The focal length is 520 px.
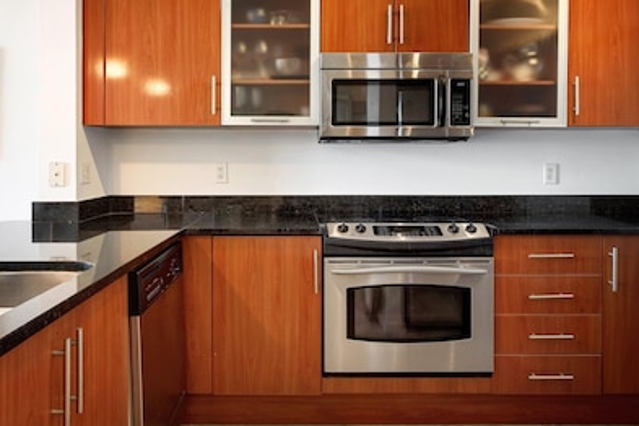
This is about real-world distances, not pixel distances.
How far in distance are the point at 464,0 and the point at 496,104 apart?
0.55 metres

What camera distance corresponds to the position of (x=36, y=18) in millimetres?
2779

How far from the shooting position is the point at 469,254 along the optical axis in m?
2.46

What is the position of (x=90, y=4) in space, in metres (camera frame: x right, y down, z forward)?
(-1.15, -1.05, 2.47)

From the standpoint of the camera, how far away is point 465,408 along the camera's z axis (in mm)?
2557

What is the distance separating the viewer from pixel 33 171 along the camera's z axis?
290cm

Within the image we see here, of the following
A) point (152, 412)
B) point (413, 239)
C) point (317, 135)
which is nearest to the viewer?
point (152, 412)

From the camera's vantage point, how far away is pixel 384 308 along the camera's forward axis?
246 centimetres

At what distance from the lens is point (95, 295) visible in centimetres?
144

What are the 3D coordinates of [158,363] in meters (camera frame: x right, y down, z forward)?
(-0.61, 0.56, 1.99)

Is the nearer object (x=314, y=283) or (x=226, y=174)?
(x=314, y=283)

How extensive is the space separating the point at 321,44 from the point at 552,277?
1.56m

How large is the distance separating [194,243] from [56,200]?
2.47 ft

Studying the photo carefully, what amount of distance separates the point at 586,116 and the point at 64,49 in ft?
8.65

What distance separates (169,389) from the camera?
2170 millimetres

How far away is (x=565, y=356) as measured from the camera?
8.37ft

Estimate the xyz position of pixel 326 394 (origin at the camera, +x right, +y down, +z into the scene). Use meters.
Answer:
(0.02, 0.83, 2.51)

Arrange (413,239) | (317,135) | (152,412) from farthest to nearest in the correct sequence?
(317,135)
(413,239)
(152,412)

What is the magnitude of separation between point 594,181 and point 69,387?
2.85 m

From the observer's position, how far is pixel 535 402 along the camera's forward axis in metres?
2.58

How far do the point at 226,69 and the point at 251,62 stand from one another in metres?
0.13

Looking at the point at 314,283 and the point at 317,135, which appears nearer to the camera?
the point at 314,283

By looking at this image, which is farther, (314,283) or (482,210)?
(482,210)
